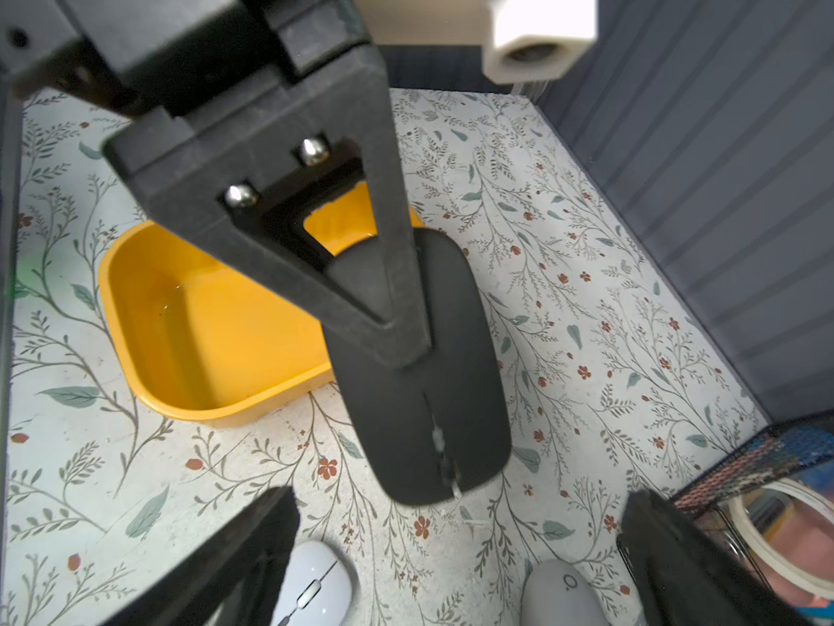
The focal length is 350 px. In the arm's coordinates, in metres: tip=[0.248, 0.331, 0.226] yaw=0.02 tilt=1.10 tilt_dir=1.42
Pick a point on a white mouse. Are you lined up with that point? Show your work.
White mouse: pixel (315, 594)
Going straight down, the gripper lands at: (374, 545)
Gap right in the picture ≈ -0.036 m
Gap up in the picture ≈ -0.027 m
Picture right, in the arm's axes = (cos(yaw), sin(yaw)) = (cos(0.02), sin(0.02)) = (1.000, 0.020)
Picture up, in the arm's axes = (-sin(yaw), cos(yaw)) = (-0.020, 1.000)
Move = gap right · picture right + gap up · picture up = -0.036 · (1.000, 0.020) + (-0.027) · (-0.020, 1.000) = (-0.035, -0.028) m
Goal = tip + move = (0.248, 0.331) + (-0.035, -0.028) = (0.213, 0.303) m
Length of the move = √((-0.035)² + (-0.028)²) = 0.045 m
Lined up (within 0.02 m)? 0.045 ≥ 0.02, so no
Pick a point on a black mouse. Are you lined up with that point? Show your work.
Black mouse: pixel (426, 411)
Going straight down, the gripper lands at: (374, 545)
Gap right in the picture ≈ -0.008 m, ignoring height (the point only appears right of the landing spot because of the viewpoint)
Gap up in the picture ≈ 0.031 m
Picture right, in the arm's axes = (cos(yaw), sin(yaw)) = (cos(0.02), sin(0.02)) = (1.000, 0.020)
Picture up, in the arm's axes = (-sin(yaw), cos(yaw)) = (-0.020, 1.000)
Move = gap right · picture right + gap up · picture up = -0.008 · (1.000, 0.020) + 0.031 · (-0.020, 1.000) = (-0.009, 0.031) m
Goal = tip + move = (0.248, 0.331) + (-0.009, 0.031) = (0.239, 0.362) m
Length of the move = √((-0.009)² + 0.031²) = 0.032 m
Lined up (within 0.02 m)? 0.032 ≥ 0.02, so no
